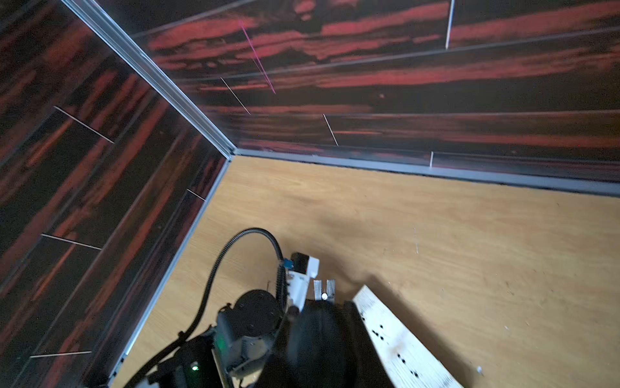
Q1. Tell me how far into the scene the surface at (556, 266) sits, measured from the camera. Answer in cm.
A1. 35

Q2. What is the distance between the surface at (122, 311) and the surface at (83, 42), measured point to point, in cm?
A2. 64

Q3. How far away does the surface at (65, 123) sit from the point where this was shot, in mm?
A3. 471

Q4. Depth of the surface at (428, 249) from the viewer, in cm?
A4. 43

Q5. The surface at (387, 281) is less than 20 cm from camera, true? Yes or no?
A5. No.

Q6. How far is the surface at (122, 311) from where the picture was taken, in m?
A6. 0.61

